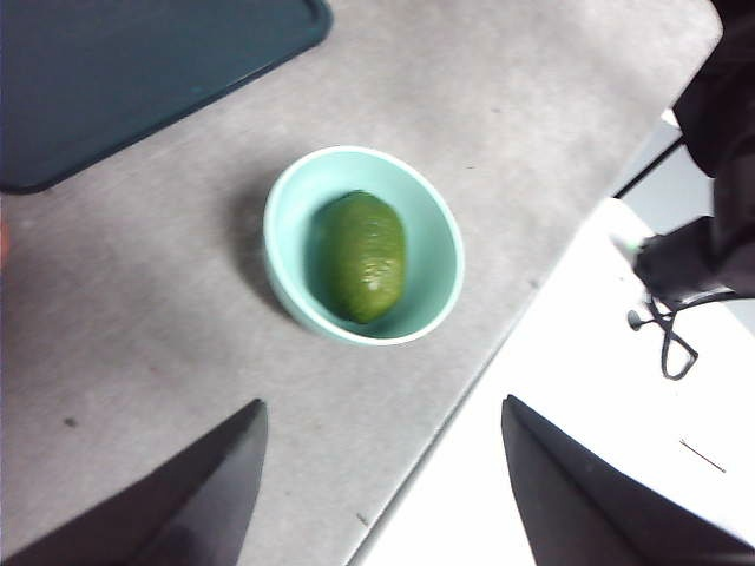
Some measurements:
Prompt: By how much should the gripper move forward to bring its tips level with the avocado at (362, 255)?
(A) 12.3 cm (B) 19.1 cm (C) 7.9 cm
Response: (B) 19.1 cm

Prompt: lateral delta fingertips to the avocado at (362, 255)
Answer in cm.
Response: left by 1.5 cm

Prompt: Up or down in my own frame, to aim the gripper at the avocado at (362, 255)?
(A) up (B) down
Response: (B) down

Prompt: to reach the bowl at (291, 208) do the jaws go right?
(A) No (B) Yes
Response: (A) No

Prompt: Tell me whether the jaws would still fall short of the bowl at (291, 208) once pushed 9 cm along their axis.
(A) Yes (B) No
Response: (A) Yes

